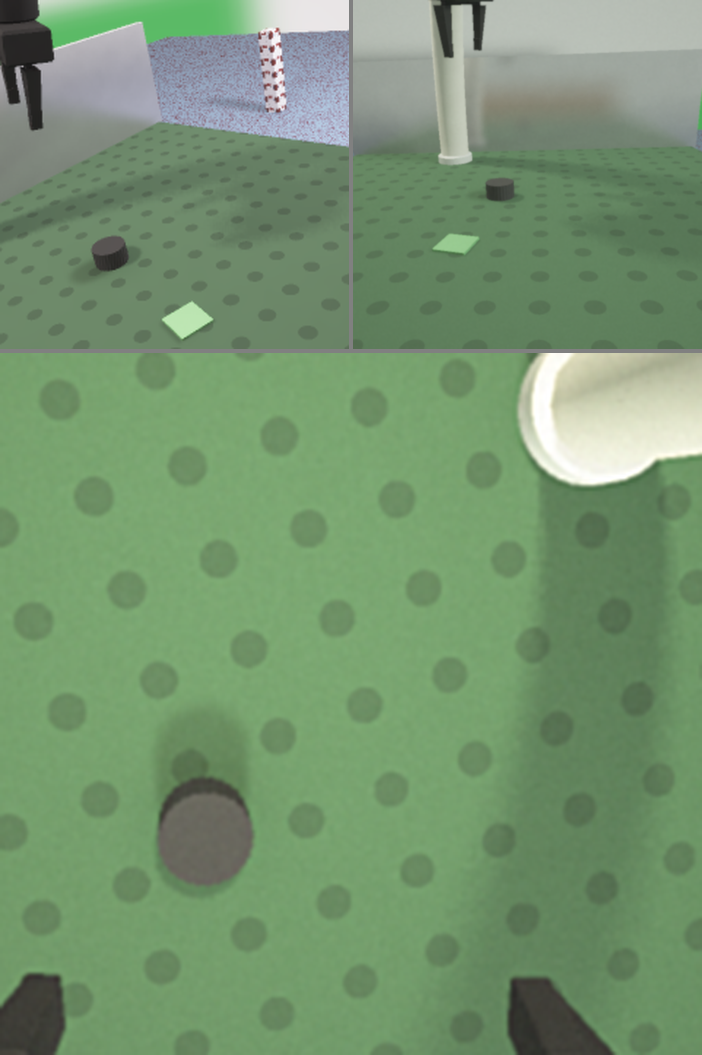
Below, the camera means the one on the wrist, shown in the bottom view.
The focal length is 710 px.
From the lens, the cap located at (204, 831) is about 39.5cm away.
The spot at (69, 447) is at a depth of 35.9cm.
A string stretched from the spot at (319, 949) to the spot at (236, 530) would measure 26.3cm.
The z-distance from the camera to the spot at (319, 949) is 46.1cm.
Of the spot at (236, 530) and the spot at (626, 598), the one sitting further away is the spot at (626, 598).
